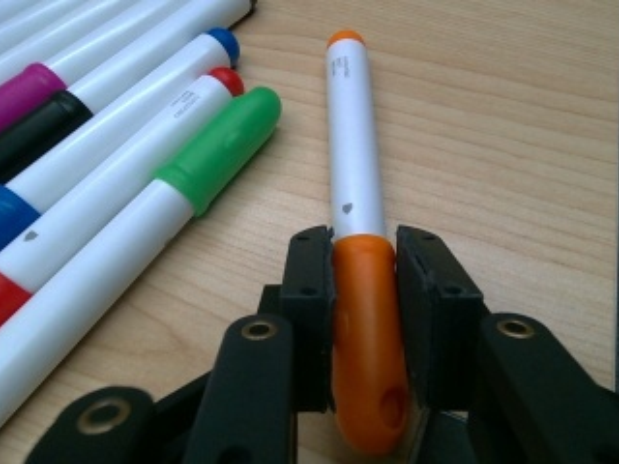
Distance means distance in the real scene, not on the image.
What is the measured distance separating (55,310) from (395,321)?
0.079 meters

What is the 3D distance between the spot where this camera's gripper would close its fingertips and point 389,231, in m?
0.014

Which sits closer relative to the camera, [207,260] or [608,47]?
[207,260]

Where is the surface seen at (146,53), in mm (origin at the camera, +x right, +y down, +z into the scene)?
(-55, -61, 145)

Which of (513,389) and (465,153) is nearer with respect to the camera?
(513,389)

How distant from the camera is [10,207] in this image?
0.112m

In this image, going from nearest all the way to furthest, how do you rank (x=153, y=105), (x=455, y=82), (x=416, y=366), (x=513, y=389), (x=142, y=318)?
(x=513, y=389)
(x=416, y=366)
(x=142, y=318)
(x=153, y=105)
(x=455, y=82)

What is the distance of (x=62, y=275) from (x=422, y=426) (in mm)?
89

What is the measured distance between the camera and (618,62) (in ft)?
0.521

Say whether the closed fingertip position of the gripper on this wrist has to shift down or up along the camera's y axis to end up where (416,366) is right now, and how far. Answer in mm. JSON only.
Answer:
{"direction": "down", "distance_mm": 18}

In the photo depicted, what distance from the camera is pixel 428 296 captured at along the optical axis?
70mm

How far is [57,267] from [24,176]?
29 mm

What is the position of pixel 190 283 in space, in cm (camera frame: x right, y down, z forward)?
(-3.2, 1.4, 11.7)

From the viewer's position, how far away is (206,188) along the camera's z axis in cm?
11.9

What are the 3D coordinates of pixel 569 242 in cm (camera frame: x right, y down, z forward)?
(7.6, 0.3, 11.9)

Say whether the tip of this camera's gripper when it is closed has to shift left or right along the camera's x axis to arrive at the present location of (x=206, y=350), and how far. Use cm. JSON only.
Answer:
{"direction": "left", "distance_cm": 4.0}

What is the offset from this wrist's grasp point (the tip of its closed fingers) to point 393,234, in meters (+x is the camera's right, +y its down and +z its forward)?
(0.010, -0.006, 0.006)

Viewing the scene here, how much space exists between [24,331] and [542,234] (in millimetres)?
137

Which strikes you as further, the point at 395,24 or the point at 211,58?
the point at 395,24

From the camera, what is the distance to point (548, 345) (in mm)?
61

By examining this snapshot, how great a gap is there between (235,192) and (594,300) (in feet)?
0.353

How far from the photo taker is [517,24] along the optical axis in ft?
0.567

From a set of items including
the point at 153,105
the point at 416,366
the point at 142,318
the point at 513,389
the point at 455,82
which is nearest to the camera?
the point at 513,389

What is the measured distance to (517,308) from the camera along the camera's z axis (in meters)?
0.110

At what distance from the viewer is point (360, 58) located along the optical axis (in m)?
0.142

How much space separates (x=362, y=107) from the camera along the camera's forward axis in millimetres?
122

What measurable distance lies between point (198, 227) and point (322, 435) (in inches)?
2.73
